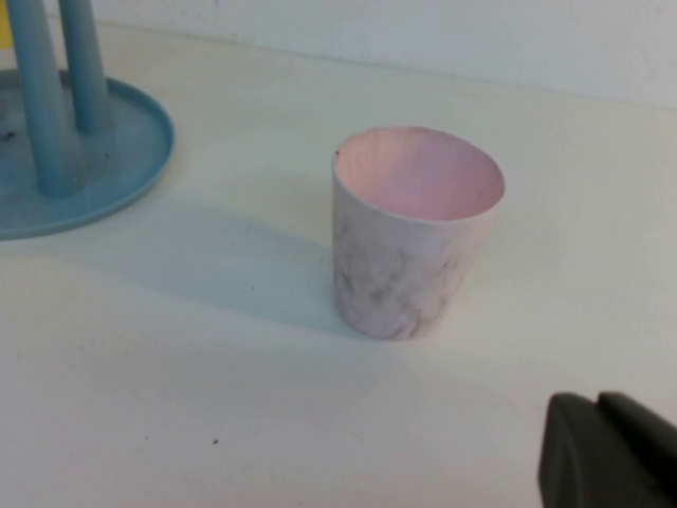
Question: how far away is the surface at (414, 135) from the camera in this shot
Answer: 0.331 m

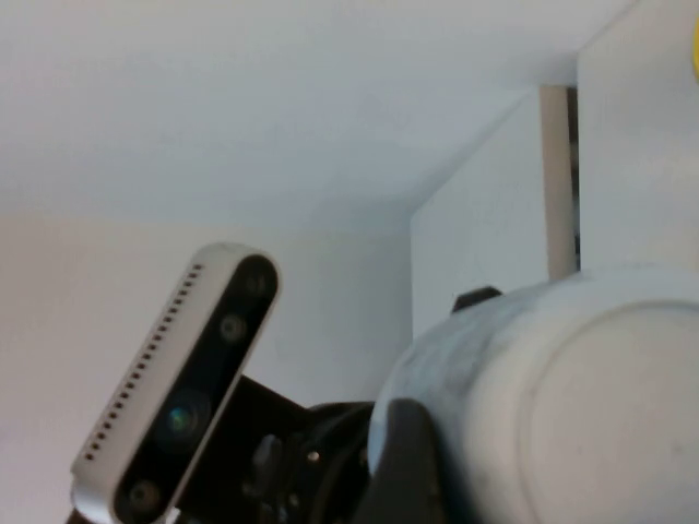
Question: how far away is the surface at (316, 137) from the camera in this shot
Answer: 0.985 m

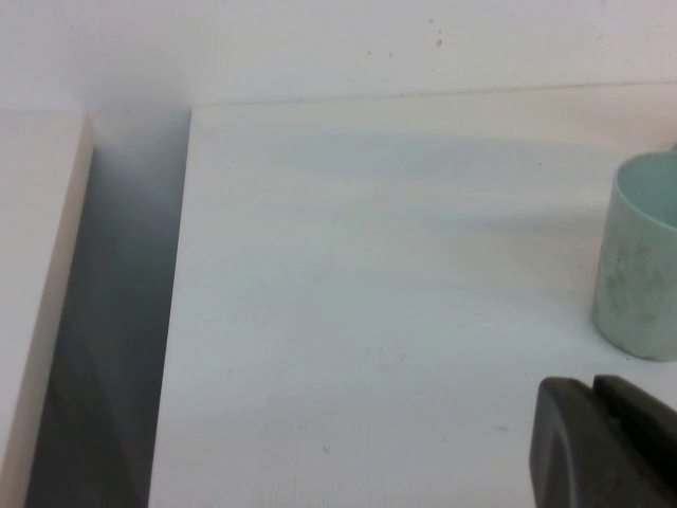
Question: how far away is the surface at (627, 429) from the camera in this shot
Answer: 0.092 m

